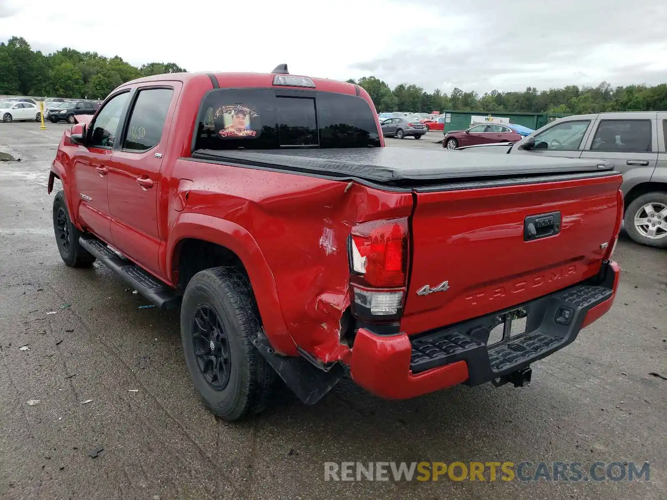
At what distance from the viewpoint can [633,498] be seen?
243cm

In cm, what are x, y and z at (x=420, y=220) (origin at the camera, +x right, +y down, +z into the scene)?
(35, -12, 202)

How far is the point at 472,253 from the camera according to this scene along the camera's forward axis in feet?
7.34

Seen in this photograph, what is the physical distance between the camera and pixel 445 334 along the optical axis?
7.83ft

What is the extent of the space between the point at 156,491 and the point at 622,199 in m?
3.07

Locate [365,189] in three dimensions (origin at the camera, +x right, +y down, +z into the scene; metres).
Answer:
(0.13, -0.24, 2.01)

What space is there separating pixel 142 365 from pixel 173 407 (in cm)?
64

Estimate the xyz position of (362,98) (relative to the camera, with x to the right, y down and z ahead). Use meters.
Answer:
(0.25, -1.30, 4.34)

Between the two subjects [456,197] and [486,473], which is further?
[486,473]

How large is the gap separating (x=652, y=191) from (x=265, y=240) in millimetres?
6911

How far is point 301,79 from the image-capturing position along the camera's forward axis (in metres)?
3.87

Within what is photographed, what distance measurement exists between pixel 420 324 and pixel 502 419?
126cm

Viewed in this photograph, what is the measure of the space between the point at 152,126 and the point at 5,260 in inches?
139

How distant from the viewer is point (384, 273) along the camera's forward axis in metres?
2.00

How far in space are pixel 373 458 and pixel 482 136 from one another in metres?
22.0

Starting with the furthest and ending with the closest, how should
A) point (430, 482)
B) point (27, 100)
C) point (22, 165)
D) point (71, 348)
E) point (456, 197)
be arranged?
point (27, 100), point (22, 165), point (71, 348), point (430, 482), point (456, 197)

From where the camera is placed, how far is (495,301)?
2.50 metres

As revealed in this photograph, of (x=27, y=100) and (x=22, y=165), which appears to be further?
(x=27, y=100)

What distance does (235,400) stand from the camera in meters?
2.76

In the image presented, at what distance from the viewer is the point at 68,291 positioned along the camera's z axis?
4.95 metres

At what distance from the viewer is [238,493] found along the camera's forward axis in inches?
94.3

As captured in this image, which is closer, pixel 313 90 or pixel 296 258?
pixel 296 258

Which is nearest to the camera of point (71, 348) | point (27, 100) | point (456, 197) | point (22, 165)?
point (456, 197)
